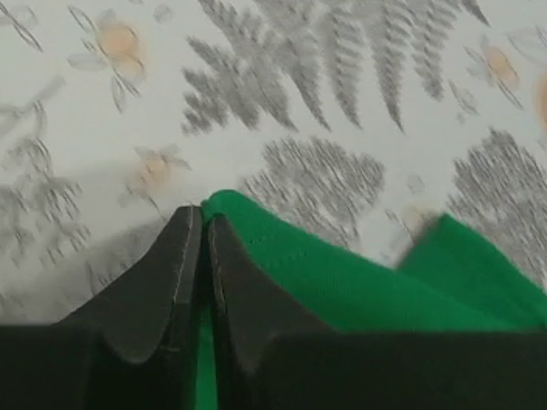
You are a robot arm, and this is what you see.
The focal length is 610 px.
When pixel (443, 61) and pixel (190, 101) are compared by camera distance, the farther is pixel (443, 61).
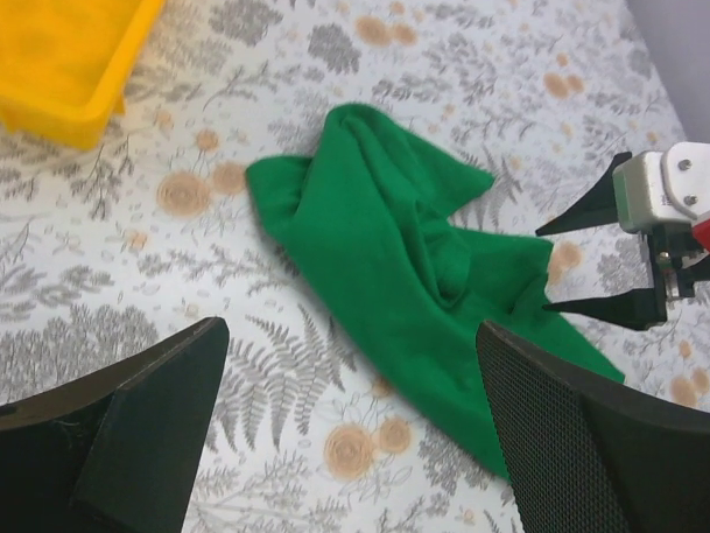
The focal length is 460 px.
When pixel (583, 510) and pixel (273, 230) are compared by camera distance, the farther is pixel (273, 230).
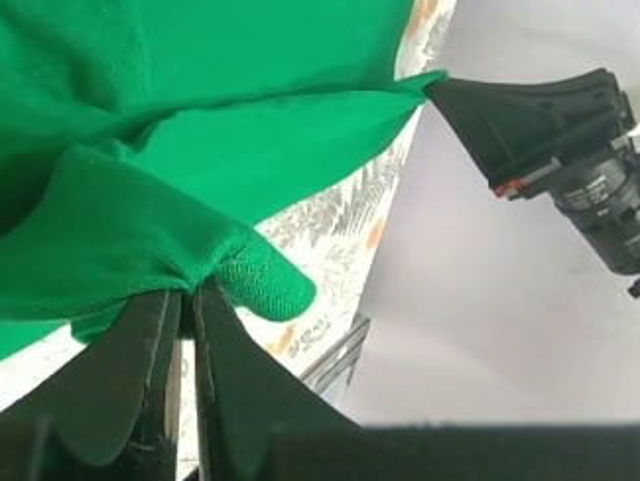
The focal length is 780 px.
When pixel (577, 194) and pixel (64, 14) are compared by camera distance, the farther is pixel (577, 194).
